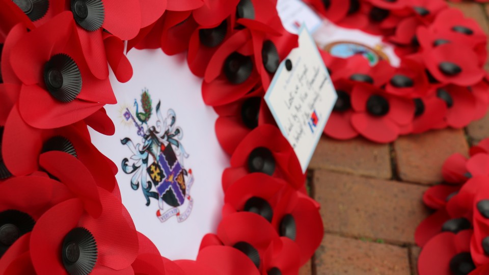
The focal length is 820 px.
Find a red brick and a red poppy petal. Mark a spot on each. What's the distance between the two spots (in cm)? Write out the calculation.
Red brick: pixel (369, 207), depth ≈ 100.0 cm
Red poppy petal: pixel (51, 108), depth ≈ 59.4 cm
Gap in the image plane ≈ 30.9 cm
Depth gap = 100.0 - 59.4 = 40.6 cm
Total distance = √(gap in the image plane² + depth gap²) = √(30.9² + 40.6²) = 51.0 cm
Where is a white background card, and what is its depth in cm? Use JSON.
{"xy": [189, 137], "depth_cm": 79.7}
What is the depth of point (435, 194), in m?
1.000
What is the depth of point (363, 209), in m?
0.996
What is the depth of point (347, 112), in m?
1.091
